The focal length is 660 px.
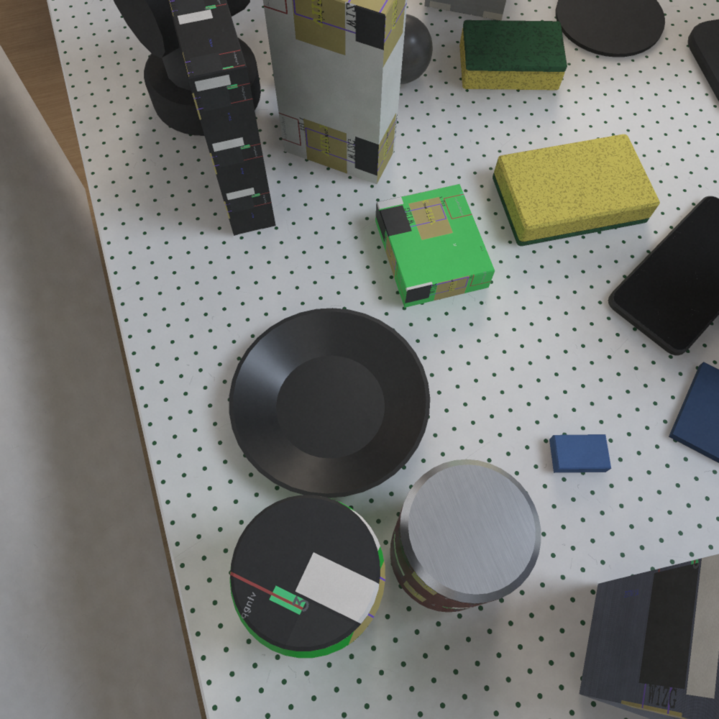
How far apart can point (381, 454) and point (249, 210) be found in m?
0.217

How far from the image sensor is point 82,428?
31.92 inches

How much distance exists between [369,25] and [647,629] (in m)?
0.389

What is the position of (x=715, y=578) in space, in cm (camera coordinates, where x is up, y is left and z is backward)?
(-9.6, -15.5, -29.0)

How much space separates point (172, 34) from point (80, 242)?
2.353 feet

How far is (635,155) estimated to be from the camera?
1.787 ft

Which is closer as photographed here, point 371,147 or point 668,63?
point 371,147

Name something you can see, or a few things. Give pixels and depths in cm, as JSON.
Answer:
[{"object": "can", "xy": [464, 536], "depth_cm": 34.1}, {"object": "plate", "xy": [329, 402], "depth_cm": 48.2}]

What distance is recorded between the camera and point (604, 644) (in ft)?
1.293

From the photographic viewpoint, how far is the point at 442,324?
20.16 inches

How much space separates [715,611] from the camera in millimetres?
281

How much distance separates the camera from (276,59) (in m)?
0.483

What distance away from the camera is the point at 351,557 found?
33.1 centimetres

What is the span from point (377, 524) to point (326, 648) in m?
0.129

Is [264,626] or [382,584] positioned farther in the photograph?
[382,584]

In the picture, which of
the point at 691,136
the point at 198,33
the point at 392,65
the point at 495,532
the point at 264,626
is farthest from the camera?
the point at 691,136

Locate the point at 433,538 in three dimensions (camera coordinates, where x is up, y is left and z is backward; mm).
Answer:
(-92, -38, -341)

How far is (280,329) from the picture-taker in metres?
0.487
